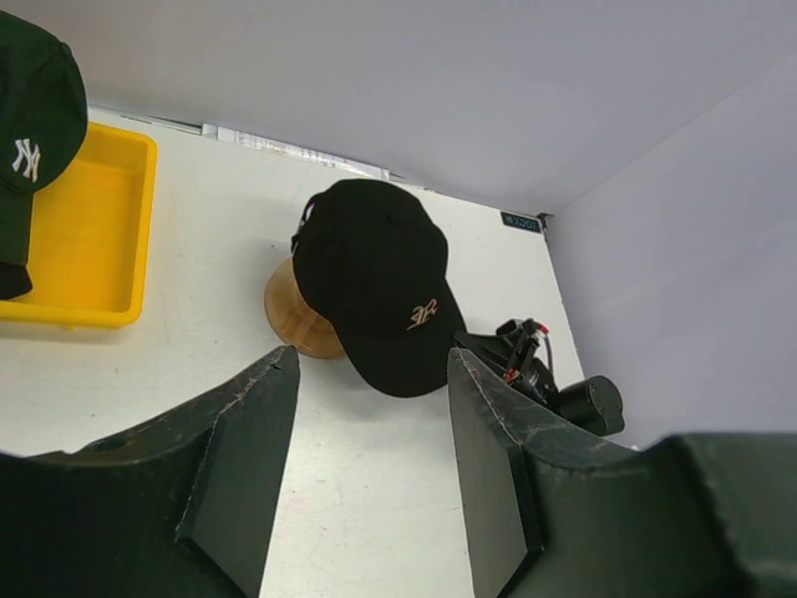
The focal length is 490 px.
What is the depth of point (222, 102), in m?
0.701
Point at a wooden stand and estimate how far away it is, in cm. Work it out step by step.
Position in the image: (297, 324)
Endpoints: (271, 276), (321, 358)
Size in pixels = √((321 - 271)² + (358 - 276)²) = 96 px
Actual size ≈ 12.8 cm
Depth = focal length · actual size / size in pixels = 490 · 12.8 / 96 = 65.3 cm
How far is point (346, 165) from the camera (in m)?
0.840
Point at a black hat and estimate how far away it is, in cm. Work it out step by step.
Position in the image: (369, 248)
Endpoints: (332, 325), (447, 240)
Size in pixels = √((447 - 332)² + (325 - 240)²) = 143 px
Actual size ≈ 15.7 cm
Depth = focal length · actual size / size in pixels = 490 · 15.7 / 143 = 53.8 cm
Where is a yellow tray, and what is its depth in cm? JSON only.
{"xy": [90, 236], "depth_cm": 57.4}
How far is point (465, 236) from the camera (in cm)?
91.0
